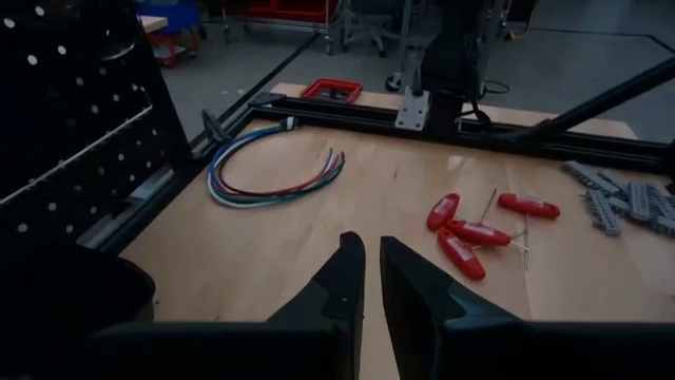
tool tip to the peg board at (80, 74) along axis (inches):
11.2
pre-approach fingertip alignment for the peg board at (80, 74) (inches):
left by 11.3, then up by 2.0
